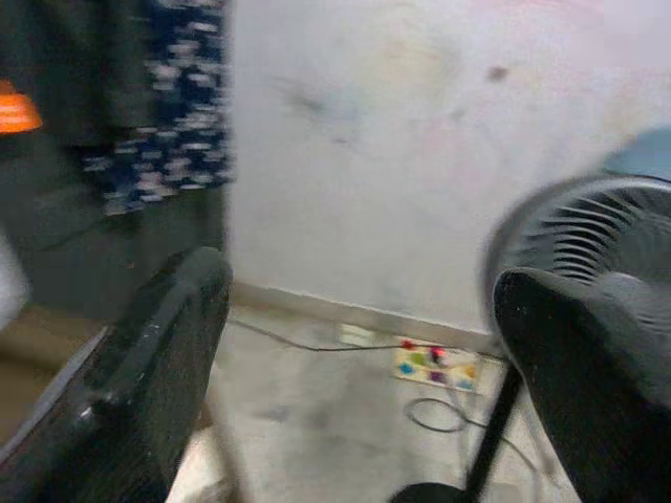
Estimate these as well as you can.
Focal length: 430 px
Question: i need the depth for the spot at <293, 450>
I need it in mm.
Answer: Roughly 958 millimetres.

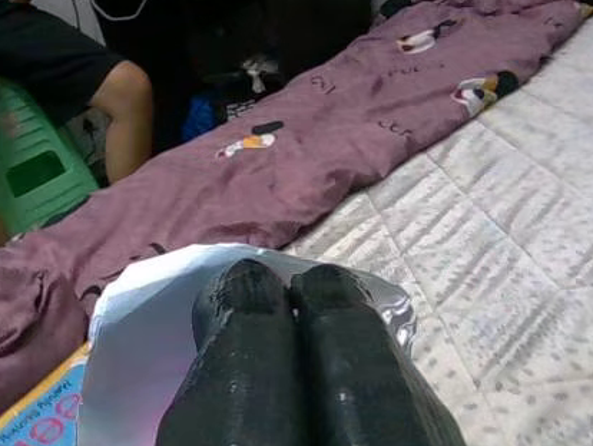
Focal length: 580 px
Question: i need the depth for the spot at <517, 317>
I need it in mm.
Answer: Roughly 443 millimetres.

